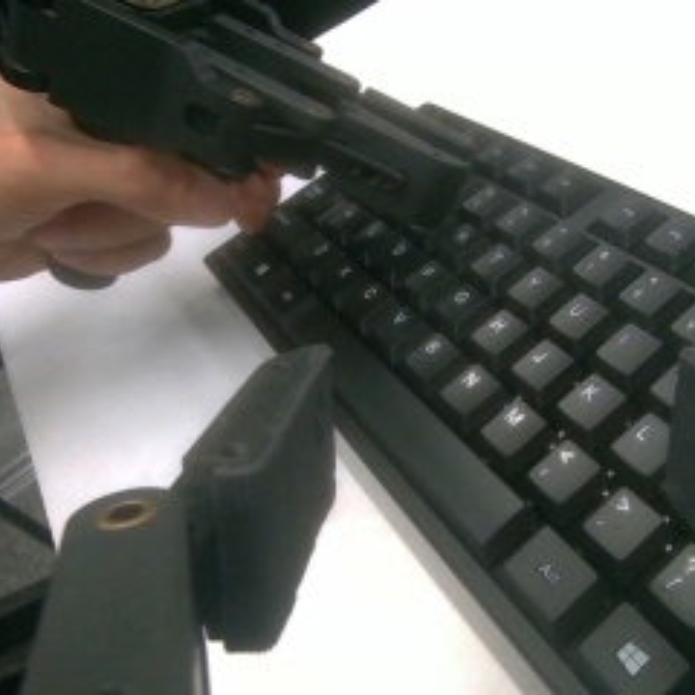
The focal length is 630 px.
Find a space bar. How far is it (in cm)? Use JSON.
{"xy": [479, 505], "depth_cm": 15.6}
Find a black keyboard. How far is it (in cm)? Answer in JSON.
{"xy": [508, 322], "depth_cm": 19.2}
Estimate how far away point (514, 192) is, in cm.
23.9
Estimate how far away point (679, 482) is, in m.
0.10
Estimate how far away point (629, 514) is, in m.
0.14
